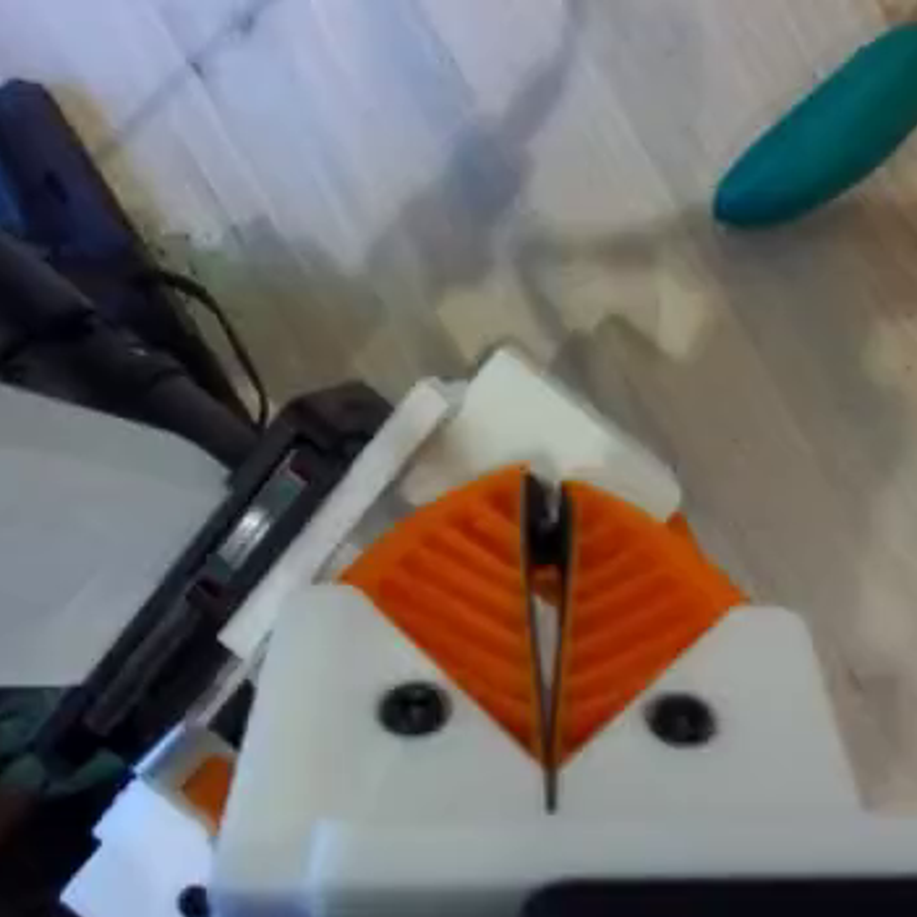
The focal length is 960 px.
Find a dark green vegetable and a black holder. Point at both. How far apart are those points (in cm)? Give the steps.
Dark green vegetable: at (842, 124), depth ≈ 31.2 cm
Black holder: at (273, 510), depth ≈ 19.3 cm
Gap across the image ≈ 19.5 cm
Depth gap = 31.2 - 19.3 = 11.9 cm
Distance = √(gap across the image² + depth gap²) = √(19.5² + 11.9²) = 22.8 cm
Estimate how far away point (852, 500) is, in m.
0.36
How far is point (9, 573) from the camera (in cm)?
16.1
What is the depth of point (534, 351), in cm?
37.4
